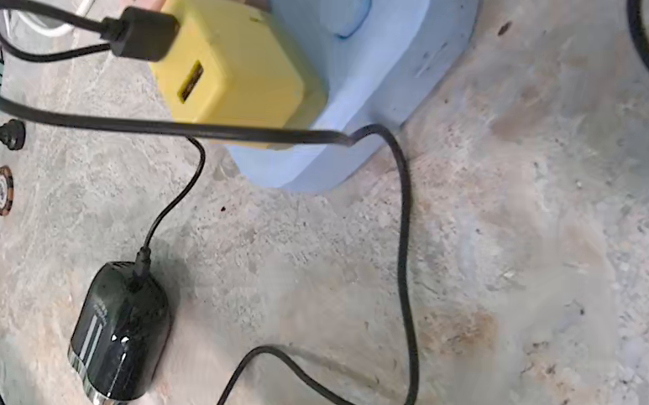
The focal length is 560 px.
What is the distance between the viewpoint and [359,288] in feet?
0.68

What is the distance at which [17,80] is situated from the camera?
0.42 m

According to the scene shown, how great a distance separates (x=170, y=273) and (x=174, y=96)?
137mm

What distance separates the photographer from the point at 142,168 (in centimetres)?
30.0

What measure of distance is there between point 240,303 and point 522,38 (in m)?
0.14

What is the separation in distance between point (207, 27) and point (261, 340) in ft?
0.42

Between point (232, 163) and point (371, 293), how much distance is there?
0.09 meters

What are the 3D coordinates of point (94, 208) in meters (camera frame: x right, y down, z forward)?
(-0.145, 0.003, 0.334)

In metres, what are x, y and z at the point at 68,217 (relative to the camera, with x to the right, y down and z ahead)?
(-0.174, 0.009, 0.357)

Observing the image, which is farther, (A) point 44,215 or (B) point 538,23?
(A) point 44,215

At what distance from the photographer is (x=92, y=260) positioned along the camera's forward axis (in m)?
0.33

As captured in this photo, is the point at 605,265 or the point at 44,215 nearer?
the point at 605,265

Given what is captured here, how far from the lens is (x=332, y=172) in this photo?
0.664 feet

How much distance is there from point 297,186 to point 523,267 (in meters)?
0.07

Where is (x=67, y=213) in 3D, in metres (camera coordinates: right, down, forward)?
(-0.175, 0.007, 0.357)

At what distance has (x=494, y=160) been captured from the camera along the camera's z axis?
0.18 m

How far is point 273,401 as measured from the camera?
0.765 feet

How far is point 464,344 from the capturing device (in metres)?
0.18

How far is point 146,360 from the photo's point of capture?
0.892 feet
